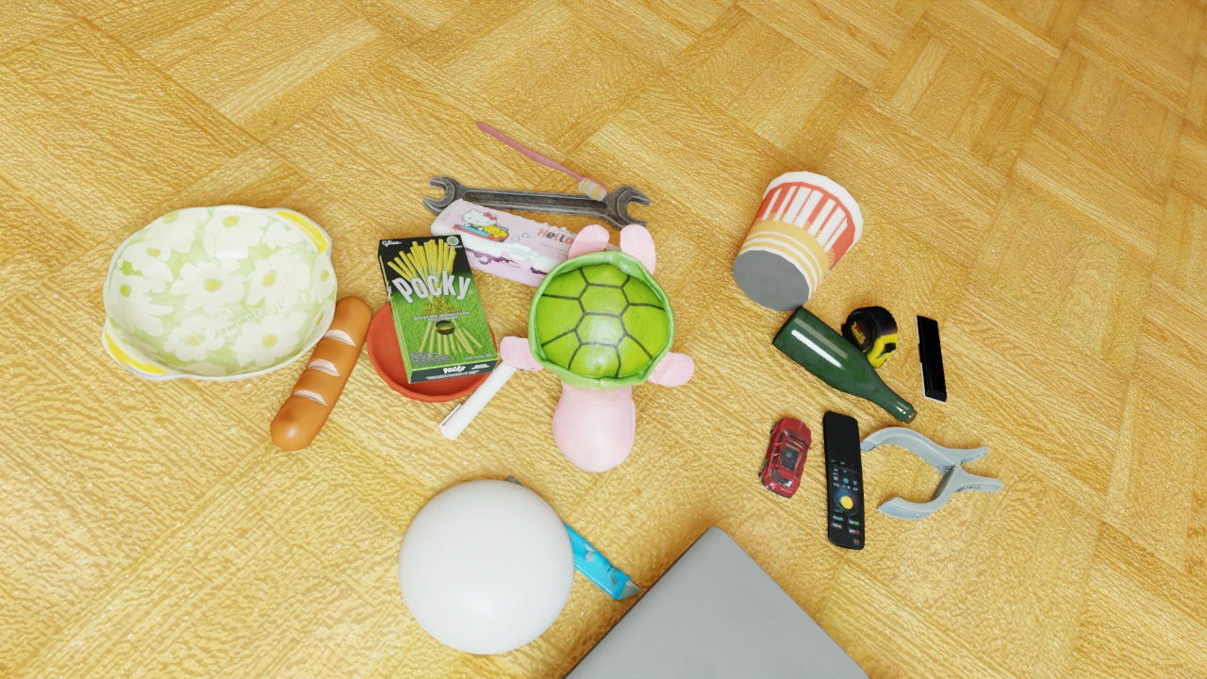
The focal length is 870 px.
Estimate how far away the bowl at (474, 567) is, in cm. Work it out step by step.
Edge pixels: (397, 567), (574, 567)
Physical span ≈ 14.7 cm
Span in pixels = 574 − 397 = 177 px
Distance from the camera = focal length × physical span ÷ span in pixels = 870 × 14.7 ÷ 177 = 72.3 cm
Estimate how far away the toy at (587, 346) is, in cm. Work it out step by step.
Edge pixels: (639, 226), (587, 471)
Physical span ≈ 23.8 cm
Span in pixels = √((639 − 587)² + (471 − 226)²) = 250 px
Distance from the camera = focal length × physical span ÷ span in pixels = 870 × 23.8 ÷ 250 = 82.8 cm
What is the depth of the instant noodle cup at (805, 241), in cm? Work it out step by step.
Edge pixels: (838, 184), (746, 296)
Physical span ≈ 16.8 cm
Span in pixels = √((838 − 746)² + (296 − 184)²) = 145 px
Distance from the camera = focal length × physical span ÷ span in pixels = 870 × 16.8 ÷ 145 = 100.8 cm
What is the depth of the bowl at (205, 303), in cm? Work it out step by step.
Edge pixels: (103, 289), (337, 289)
Physical span ≈ 21.1 cm
Span in pixels = 337 − 103 = 234 px
Distance from the camera = focal length × physical span ÷ span in pixels = 870 × 21.1 ÷ 234 = 78.4 cm
